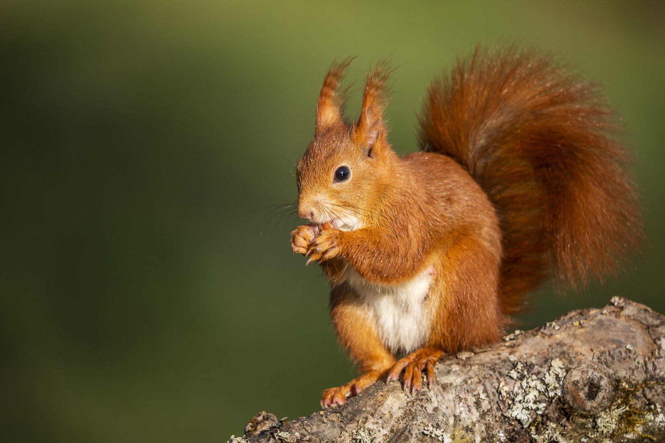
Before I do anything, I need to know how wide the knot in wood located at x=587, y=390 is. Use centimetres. 2.7 centimetres
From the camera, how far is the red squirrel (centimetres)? 46.4 centimetres
